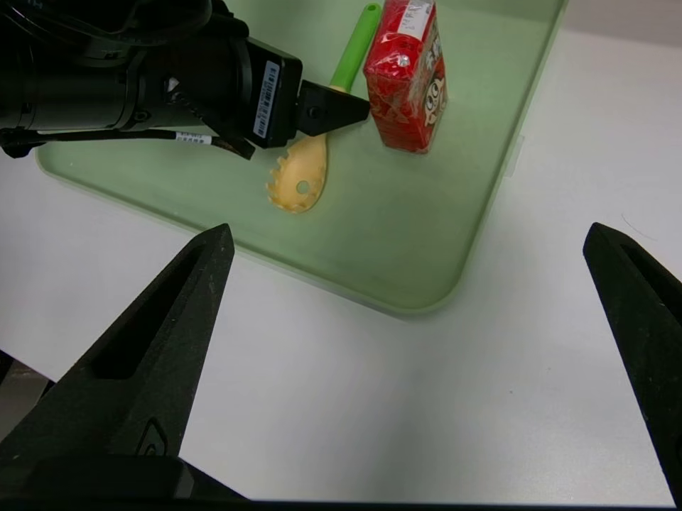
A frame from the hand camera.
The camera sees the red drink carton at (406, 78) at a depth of 23.3 centimetres.
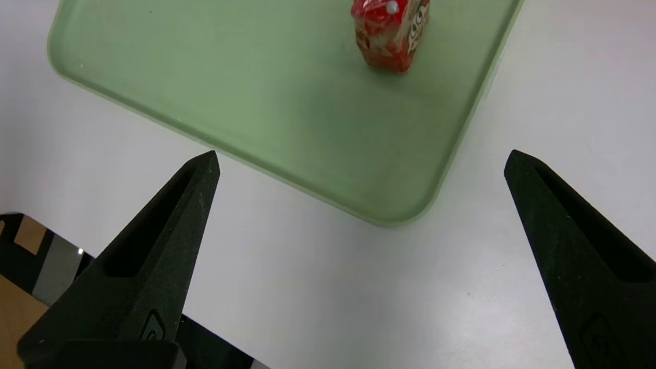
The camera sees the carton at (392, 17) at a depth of 18.7 centimetres.
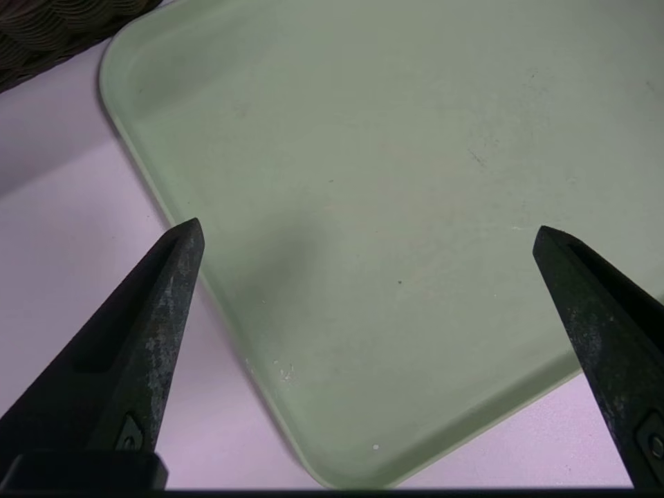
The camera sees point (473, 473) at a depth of 23.8 centimetres.
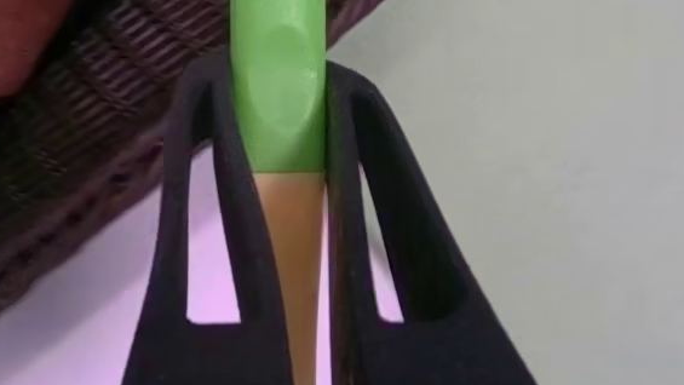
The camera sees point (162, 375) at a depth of 7.7 centimetres.
